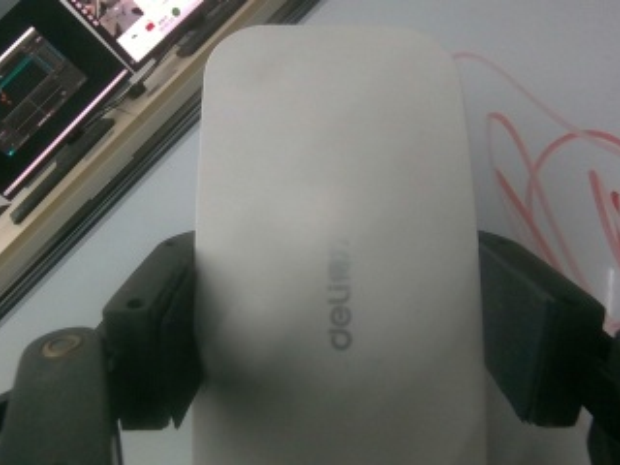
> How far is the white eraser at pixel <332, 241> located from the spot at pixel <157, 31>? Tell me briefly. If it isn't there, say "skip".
~160.0 centimetres
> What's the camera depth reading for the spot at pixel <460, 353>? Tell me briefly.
The spot at pixel <460, 353> sits about 8.5 centimetres away.
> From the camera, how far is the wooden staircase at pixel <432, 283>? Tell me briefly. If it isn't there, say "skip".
skip
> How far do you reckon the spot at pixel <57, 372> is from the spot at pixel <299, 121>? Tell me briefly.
~6.5 centimetres
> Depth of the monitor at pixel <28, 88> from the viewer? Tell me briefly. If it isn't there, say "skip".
Maybe 131.8 centimetres.
